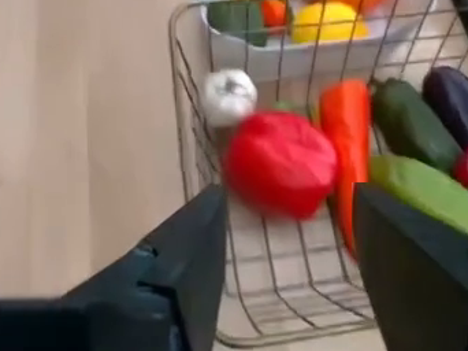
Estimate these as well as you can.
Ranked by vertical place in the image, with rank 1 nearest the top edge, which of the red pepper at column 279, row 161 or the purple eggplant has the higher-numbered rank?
the red pepper
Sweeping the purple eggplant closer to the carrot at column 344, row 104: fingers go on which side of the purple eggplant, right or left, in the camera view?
right
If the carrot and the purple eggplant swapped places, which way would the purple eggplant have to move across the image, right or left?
left
